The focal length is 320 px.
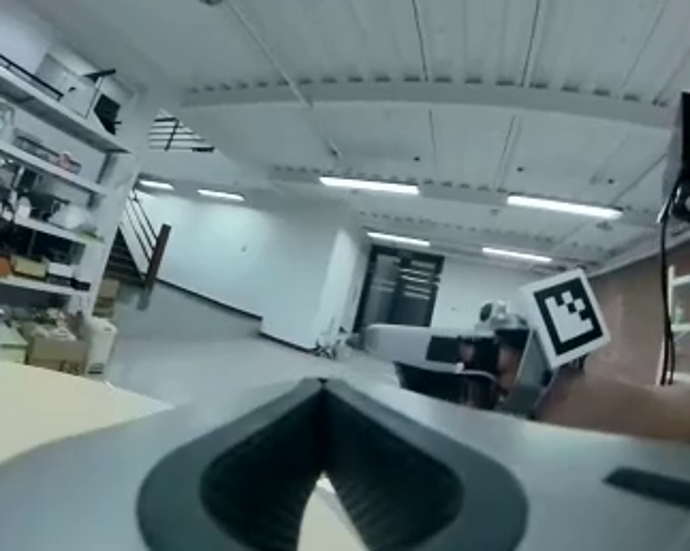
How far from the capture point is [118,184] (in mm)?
1799

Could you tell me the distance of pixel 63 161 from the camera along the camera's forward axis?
1.392 meters

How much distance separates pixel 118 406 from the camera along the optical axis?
22.26 inches

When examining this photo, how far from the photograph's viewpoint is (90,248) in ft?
5.674

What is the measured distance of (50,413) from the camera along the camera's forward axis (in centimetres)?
43.4

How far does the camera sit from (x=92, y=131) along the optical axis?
4.799 ft
